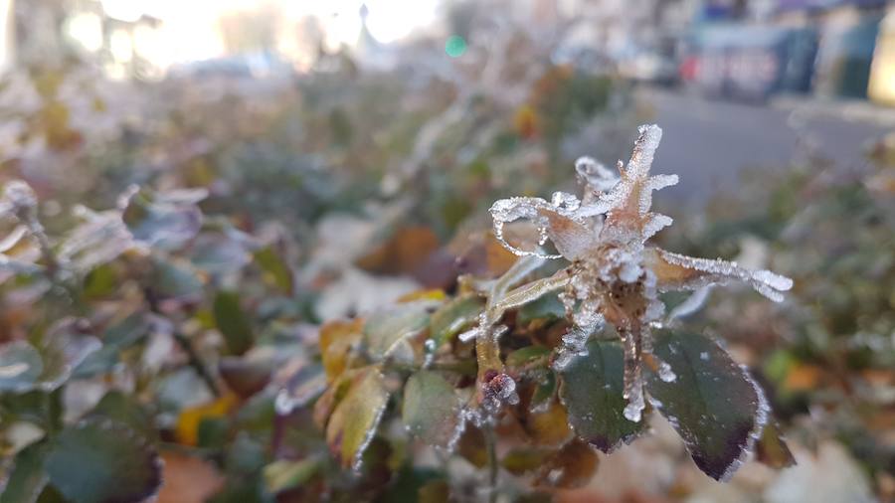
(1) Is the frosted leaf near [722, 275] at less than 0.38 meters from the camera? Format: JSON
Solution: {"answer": true}
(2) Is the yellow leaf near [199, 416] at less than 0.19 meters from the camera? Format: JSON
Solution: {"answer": false}
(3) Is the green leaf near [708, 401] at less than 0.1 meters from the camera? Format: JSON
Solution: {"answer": false}
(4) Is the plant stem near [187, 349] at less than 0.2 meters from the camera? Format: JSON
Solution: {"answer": false}
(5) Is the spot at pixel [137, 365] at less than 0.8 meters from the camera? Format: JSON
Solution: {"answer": true}
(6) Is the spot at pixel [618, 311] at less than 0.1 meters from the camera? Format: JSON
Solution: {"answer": false}
